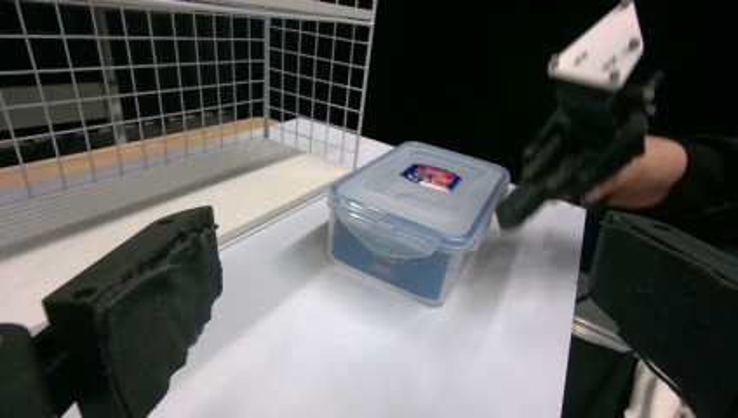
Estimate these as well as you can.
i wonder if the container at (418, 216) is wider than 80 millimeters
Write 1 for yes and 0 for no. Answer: 1
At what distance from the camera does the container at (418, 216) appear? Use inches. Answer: It's about 11.3 inches away.
